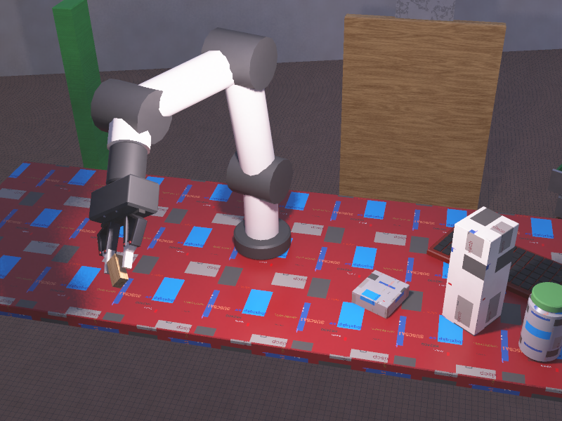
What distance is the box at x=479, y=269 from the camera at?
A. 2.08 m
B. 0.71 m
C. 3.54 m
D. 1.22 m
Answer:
D
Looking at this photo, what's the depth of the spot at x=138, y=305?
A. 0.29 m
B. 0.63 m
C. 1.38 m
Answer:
C
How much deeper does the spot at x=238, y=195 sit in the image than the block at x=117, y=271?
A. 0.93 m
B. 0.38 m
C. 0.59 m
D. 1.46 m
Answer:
C
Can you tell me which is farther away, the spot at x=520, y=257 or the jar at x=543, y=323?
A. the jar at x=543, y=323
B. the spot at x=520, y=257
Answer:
B
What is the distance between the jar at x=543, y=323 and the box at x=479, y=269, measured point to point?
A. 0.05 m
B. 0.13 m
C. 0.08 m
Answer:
B
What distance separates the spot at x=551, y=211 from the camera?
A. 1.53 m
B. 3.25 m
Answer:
B
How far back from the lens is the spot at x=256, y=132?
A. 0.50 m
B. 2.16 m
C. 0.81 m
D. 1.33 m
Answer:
D
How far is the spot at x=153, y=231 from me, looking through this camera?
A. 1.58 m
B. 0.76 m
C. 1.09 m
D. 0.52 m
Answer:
A
